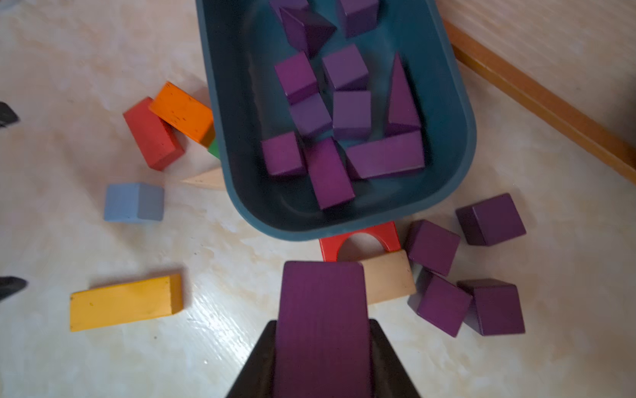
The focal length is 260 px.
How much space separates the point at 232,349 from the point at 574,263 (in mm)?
281

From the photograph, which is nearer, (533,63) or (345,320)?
(345,320)

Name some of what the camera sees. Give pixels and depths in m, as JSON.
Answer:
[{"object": "purple bricks", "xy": [351, 114], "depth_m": 0.202}, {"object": "tan block", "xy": [387, 281], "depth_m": 0.185}]

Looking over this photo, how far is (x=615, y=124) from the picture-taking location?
21.2 centimetres

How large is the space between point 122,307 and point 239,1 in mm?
271

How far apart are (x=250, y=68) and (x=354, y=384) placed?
24.6cm

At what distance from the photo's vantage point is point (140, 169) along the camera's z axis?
24.3 centimetres

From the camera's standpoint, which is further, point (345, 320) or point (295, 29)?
point (295, 29)

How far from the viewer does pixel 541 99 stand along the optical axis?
196mm

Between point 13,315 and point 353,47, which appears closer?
point 353,47

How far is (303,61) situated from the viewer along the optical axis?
0.212 m

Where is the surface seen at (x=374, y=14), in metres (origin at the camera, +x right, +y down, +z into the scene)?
(0.050, -0.151, 0.220)

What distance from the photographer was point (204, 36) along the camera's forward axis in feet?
0.586

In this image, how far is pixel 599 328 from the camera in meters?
0.196

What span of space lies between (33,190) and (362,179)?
1.037 ft

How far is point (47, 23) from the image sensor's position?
275mm

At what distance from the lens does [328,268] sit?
0.084 meters

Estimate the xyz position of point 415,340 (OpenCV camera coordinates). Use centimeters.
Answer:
(7.7, 10.3, 20.6)
